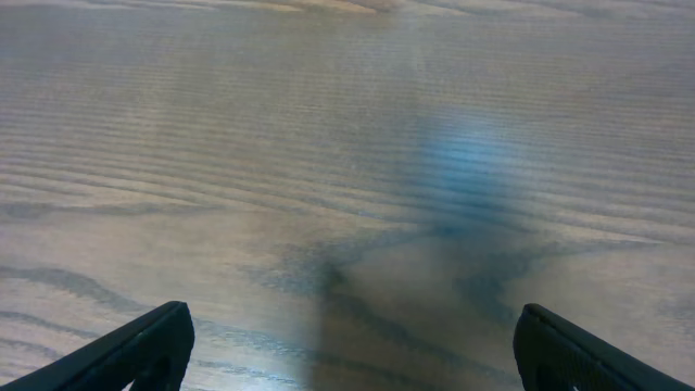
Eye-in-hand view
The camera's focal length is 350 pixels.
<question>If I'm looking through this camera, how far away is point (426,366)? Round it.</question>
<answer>17cm</answer>
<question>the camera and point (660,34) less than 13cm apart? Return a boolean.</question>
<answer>False</answer>
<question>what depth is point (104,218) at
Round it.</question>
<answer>22cm</answer>
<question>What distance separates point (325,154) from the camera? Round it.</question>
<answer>23cm</answer>
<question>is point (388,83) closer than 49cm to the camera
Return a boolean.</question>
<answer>True</answer>
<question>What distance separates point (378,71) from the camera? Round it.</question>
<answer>26cm</answer>
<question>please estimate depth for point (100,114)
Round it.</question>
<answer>26cm</answer>
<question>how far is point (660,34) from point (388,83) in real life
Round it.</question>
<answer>20cm</answer>
